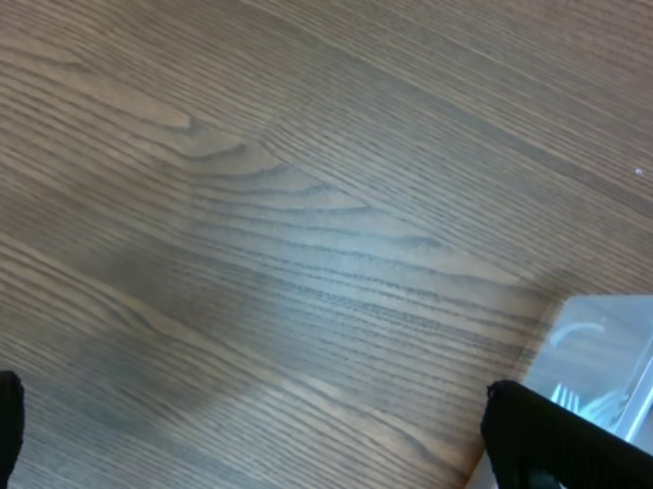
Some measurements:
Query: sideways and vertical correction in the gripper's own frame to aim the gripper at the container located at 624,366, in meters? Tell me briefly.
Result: It's 0.189 m to the right and 0.096 m down.
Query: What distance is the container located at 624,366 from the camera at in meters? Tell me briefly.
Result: 0.239 m from the camera.
